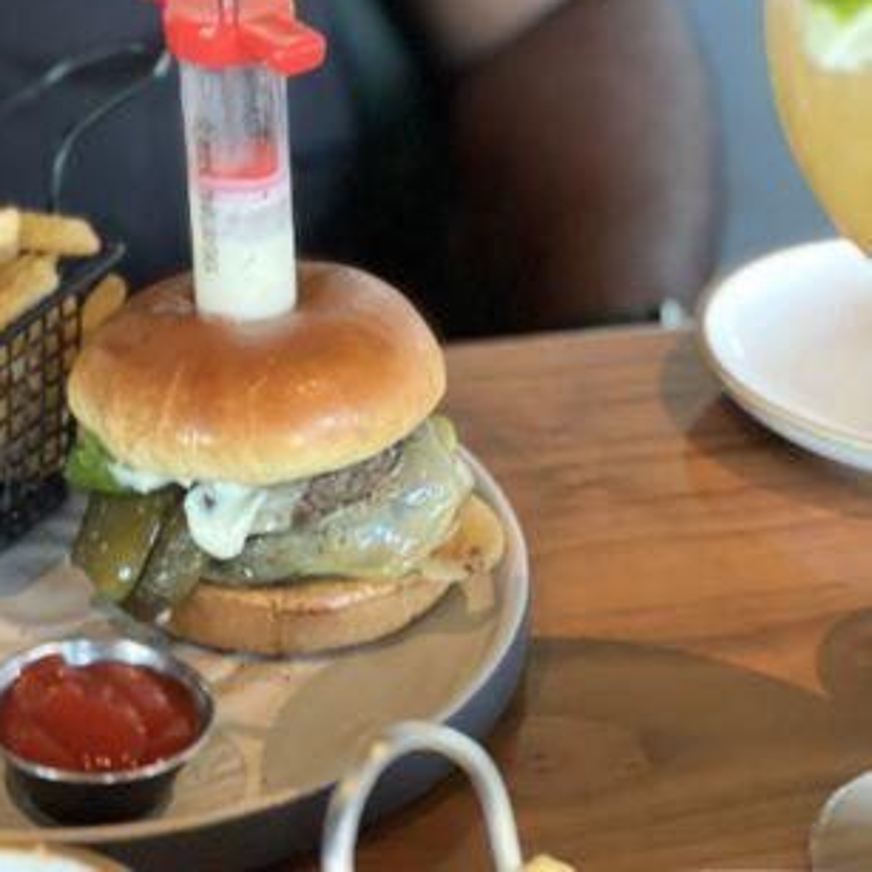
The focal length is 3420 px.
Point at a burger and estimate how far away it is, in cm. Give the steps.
Pixel: (271, 467)
Edges: (72, 410), (498, 524)
Size in pixels = √((498 - 72)² + (524 - 410)²) = 441 px
Actual size ≈ 11.9 cm
Distance = focal length × actual size / size in pixels = 3420 × 11.9 / 441 = 92.3 cm
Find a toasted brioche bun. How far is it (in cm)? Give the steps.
Pixel: (259, 382)
Edges: (69, 399), (441, 364)
Size in pixels = √((441 - 69)² + (399 - 364)²) = 374 px
Actual size ≈ 10.0 cm
Distance = focal length × actual size / size in pixels = 3420 × 10.0 / 374 = 91.4 cm
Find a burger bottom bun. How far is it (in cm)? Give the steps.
Pixel: (336, 600)
Edges: (174, 634), (501, 555)
Size in pixels = √((501 - 174)² + (634 - 555)²) = 336 px
Actual size ≈ 9.1 cm
Distance = focal length × actual size / size in pixels = 3420 × 9.1 / 336 = 92.6 cm
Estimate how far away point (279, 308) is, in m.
0.935
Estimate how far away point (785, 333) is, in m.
1.054
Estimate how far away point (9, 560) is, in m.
0.981
